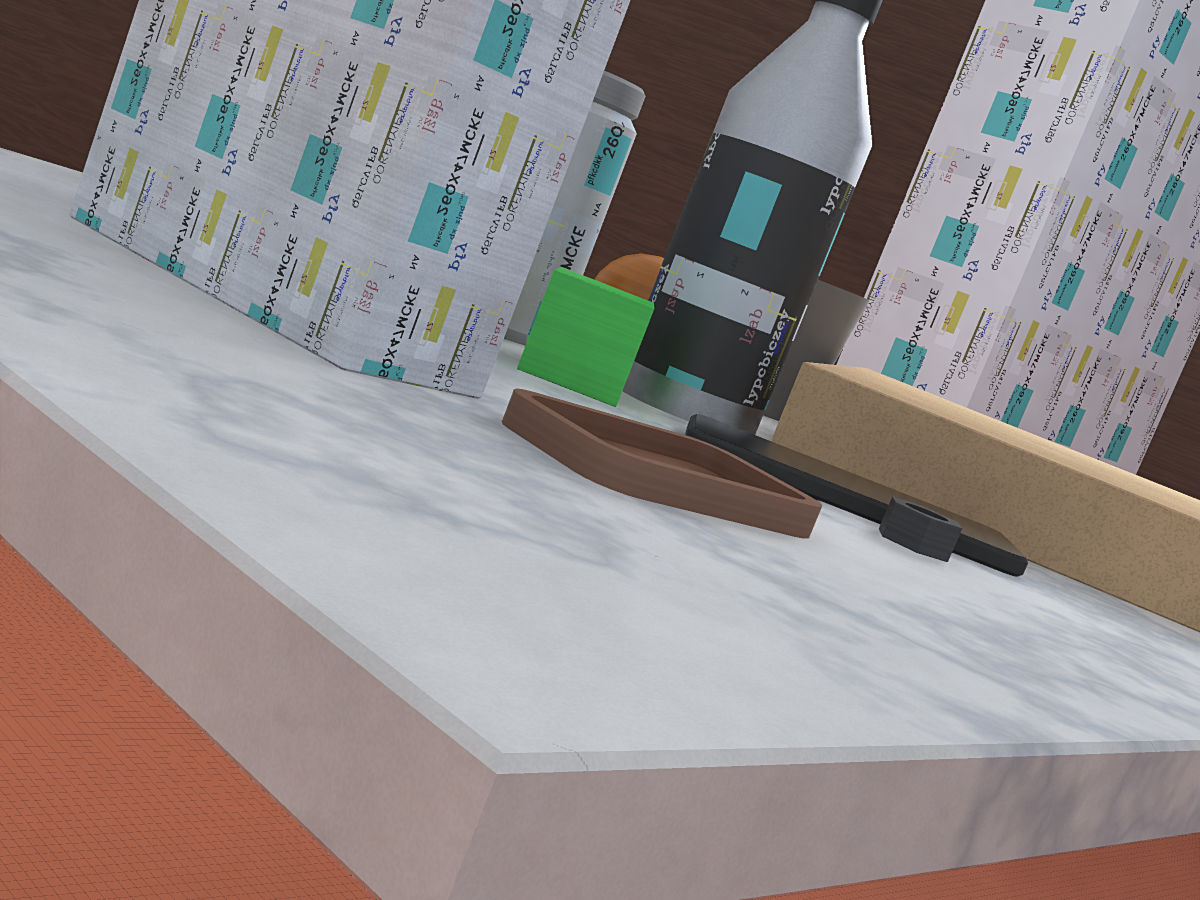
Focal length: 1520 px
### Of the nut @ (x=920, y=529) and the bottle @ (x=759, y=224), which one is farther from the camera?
The bottle

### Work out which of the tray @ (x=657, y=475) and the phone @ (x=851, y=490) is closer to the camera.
The tray

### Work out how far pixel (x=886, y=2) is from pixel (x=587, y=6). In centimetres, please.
Roughly 316.9 cm

